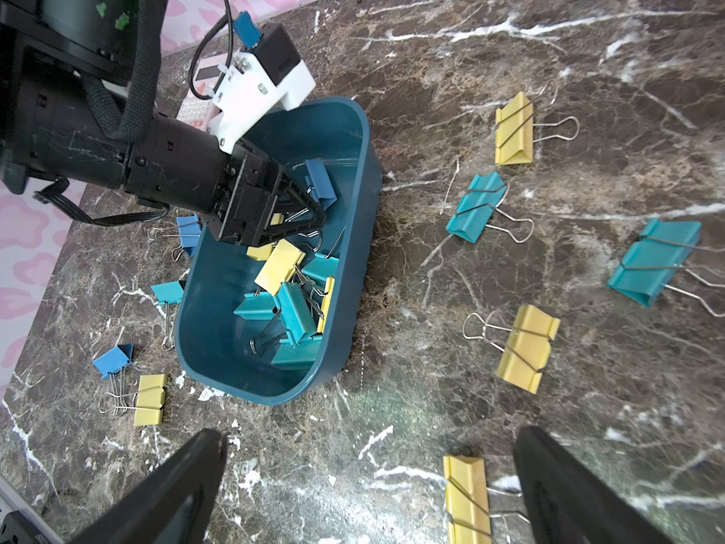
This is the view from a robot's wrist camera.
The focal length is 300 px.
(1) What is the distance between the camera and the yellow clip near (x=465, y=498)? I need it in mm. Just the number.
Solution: 198
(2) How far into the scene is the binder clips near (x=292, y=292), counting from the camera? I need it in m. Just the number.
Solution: 0.281
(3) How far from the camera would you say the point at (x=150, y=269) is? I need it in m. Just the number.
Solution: 0.433
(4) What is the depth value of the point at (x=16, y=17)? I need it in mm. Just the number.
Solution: 139
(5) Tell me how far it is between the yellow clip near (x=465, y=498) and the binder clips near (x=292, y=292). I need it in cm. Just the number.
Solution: 19.7
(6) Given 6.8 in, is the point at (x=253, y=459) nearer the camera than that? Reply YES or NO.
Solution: NO
